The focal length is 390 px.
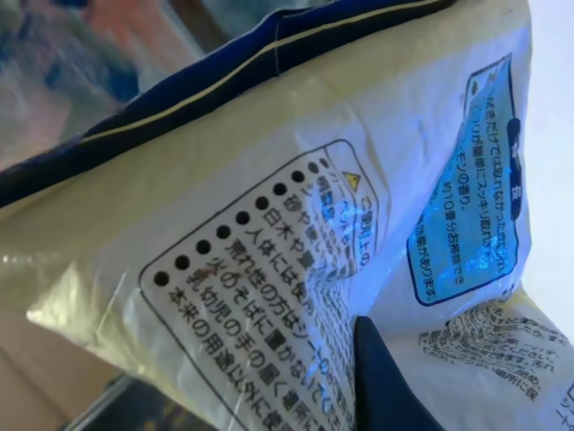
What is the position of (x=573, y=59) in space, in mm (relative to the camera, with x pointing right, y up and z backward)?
(130, 71, -166)

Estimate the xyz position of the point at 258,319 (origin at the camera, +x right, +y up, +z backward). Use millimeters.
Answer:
(-5, -18, -68)

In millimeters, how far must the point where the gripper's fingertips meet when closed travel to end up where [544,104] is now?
187

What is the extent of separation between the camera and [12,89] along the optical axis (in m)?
0.82

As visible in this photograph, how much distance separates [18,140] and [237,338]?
93.7 cm

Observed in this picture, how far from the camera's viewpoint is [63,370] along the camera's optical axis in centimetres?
75.6

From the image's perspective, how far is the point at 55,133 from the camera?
2.722ft

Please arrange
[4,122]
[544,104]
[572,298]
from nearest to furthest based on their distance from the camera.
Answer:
[544,104], [572,298], [4,122]

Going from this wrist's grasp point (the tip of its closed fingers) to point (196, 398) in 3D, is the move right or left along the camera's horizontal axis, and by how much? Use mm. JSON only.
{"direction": "left", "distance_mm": 21}

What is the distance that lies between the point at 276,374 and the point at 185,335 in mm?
16

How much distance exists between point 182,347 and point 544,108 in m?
0.22

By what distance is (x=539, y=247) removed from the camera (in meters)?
0.28

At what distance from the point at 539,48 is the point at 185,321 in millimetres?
201

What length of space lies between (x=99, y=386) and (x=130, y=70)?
0.65 meters

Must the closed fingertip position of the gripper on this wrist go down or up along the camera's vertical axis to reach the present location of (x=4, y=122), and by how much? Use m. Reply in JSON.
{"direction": "up", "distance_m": 0.222}

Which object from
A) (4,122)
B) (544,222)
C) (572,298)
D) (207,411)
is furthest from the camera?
(4,122)

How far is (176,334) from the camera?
66 millimetres

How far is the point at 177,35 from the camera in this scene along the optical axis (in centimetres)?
88.8

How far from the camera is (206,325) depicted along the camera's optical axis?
6.6cm

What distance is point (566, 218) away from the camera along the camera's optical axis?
236 mm

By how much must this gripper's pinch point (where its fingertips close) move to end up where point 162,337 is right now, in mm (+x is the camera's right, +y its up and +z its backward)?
(-27, 14, 29)

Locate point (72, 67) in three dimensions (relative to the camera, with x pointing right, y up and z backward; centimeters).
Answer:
(-45.3, 31.3, -84.7)

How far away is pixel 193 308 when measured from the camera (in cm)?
6.7

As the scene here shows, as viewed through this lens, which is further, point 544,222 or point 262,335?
point 544,222

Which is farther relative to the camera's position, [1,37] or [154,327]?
[1,37]

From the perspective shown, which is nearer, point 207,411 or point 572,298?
point 207,411
